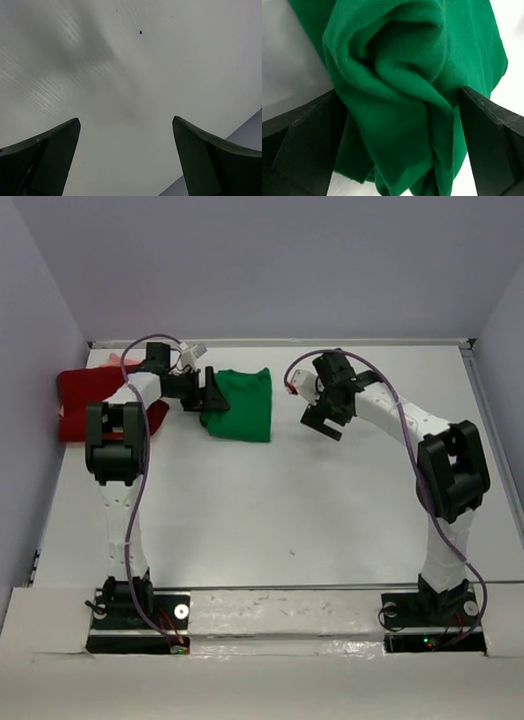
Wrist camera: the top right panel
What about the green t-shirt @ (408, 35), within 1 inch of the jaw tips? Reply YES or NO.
NO
